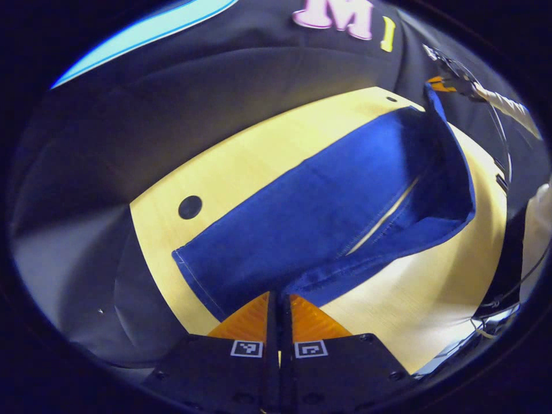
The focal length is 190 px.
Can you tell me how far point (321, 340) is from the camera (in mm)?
62

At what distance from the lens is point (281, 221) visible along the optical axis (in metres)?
0.29

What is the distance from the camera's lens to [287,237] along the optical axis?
279mm

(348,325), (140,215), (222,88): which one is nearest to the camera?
(348,325)

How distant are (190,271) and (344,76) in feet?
2.35

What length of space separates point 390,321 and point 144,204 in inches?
21.14

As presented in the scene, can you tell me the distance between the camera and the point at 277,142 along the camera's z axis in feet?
1.33

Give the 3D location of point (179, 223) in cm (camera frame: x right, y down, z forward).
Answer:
(-18.2, 3.5, 31.0)

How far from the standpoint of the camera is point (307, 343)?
61 mm

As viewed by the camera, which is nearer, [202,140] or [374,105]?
[202,140]

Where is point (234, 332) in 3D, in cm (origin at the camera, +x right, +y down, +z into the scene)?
(-2.3, 7.6, 7.6)

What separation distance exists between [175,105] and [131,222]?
0.30 meters

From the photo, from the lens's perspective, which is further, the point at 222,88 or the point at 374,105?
the point at 374,105

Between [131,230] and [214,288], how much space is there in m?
0.27

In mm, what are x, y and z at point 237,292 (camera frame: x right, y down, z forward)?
(-58, 141, 238)

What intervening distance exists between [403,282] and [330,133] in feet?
1.30

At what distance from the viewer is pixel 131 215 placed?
1.074 feet

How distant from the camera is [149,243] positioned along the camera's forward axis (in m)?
0.29

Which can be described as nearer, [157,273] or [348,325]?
[348,325]

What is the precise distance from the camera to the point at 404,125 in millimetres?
394

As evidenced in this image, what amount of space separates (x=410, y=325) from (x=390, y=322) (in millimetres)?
44

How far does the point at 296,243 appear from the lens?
27.2 centimetres

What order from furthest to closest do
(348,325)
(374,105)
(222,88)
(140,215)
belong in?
1. (374,105)
2. (140,215)
3. (222,88)
4. (348,325)
